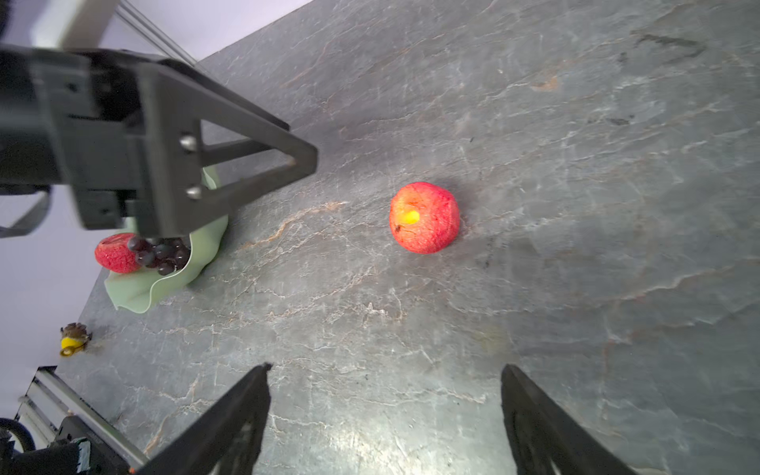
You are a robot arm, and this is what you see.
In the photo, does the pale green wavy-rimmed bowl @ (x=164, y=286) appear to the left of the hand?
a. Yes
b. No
a
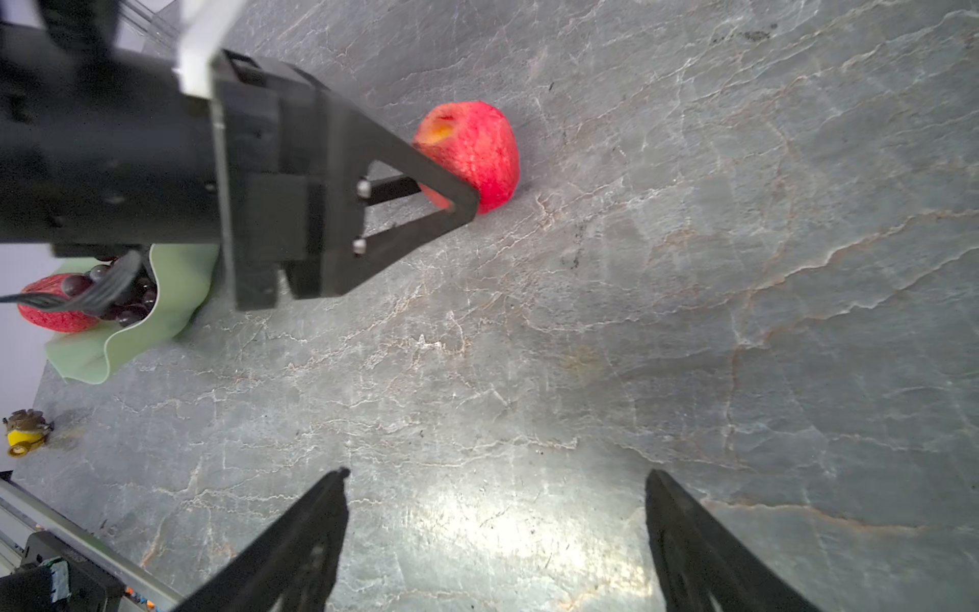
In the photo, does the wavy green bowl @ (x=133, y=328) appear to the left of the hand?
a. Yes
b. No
a
